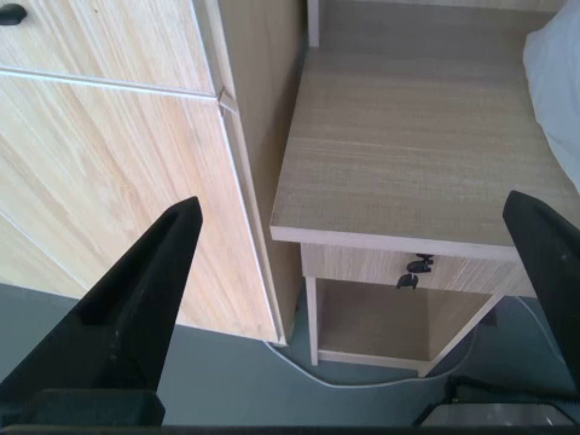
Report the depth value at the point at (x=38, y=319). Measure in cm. 114.7
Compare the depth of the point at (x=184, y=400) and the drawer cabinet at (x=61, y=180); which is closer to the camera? drawer cabinet at (x=61, y=180)
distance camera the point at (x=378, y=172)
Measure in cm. 45.1
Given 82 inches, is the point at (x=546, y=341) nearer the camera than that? Yes.
